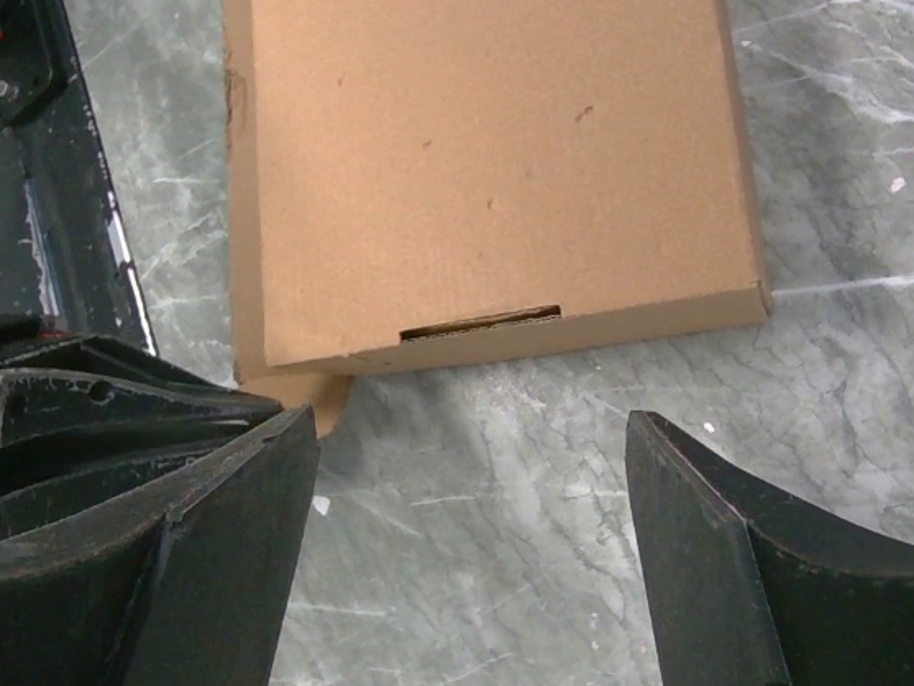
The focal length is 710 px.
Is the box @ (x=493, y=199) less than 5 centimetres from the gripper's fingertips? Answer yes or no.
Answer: no
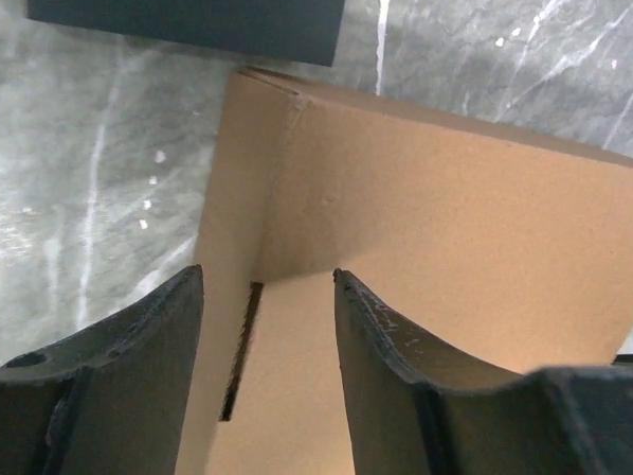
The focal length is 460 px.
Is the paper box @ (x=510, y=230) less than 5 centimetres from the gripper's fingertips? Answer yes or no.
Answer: no
